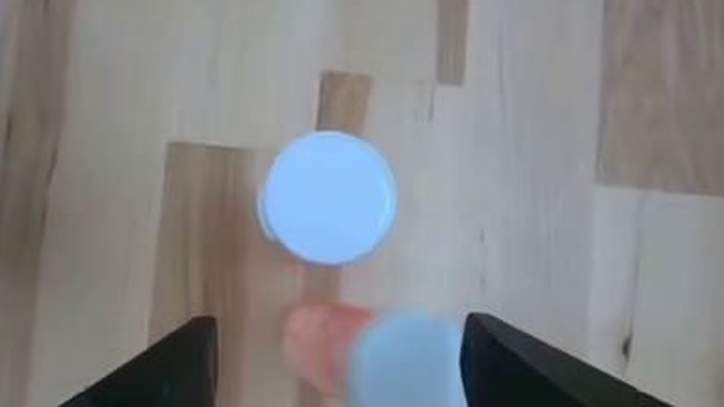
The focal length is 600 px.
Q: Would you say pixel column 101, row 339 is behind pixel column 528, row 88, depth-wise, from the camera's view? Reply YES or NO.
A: NO.
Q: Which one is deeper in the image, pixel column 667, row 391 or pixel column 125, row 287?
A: pixel column 667, row 391
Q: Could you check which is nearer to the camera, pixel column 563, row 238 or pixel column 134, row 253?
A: pixel column 134, row 253
